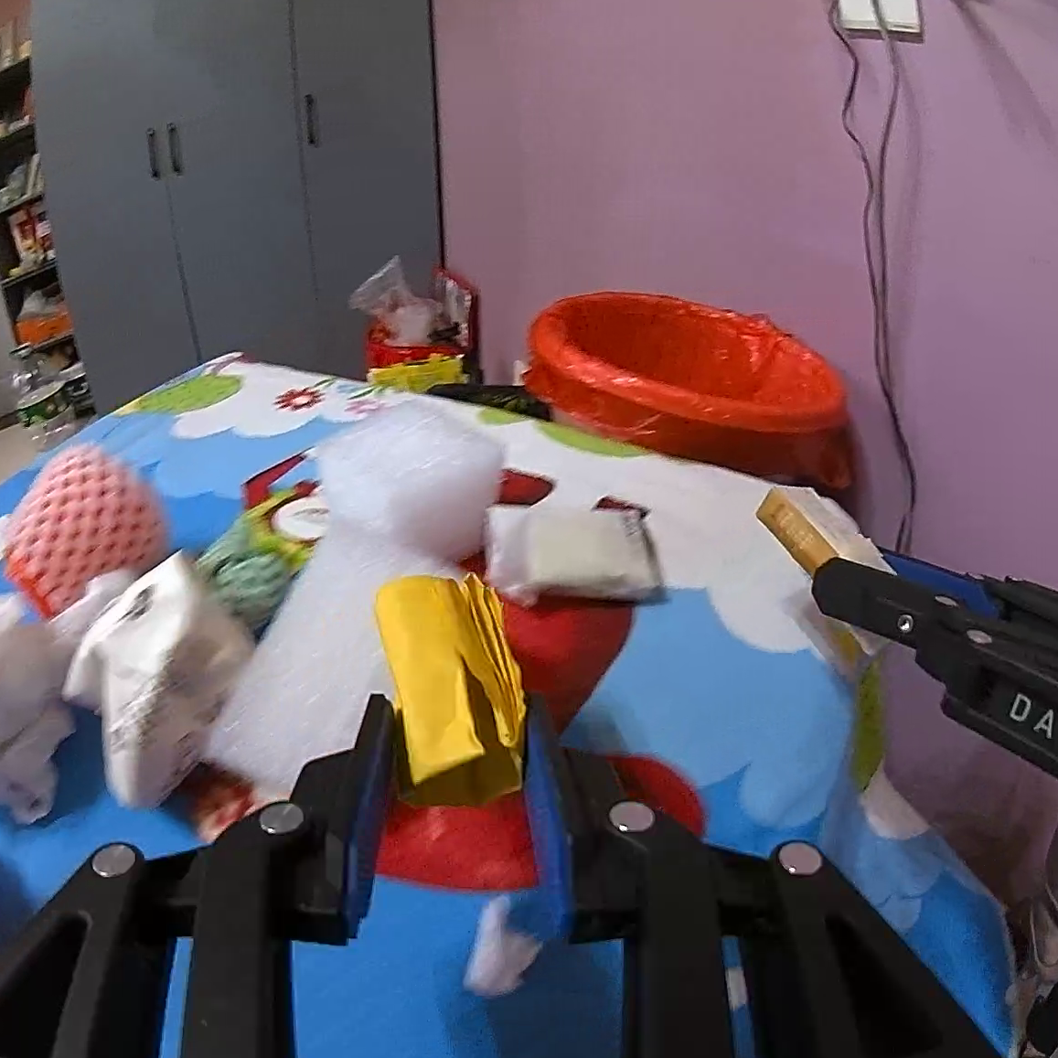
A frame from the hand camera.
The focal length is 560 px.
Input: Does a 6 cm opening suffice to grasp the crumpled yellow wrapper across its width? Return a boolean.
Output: True
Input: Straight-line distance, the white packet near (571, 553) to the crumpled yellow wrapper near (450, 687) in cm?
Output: That's roughly 12.3 cm.
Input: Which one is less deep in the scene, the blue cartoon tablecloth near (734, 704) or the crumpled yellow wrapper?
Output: That's the crumpled yellow wrapper.
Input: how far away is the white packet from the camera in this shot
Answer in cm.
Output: Its depth is about 22.3 cm.
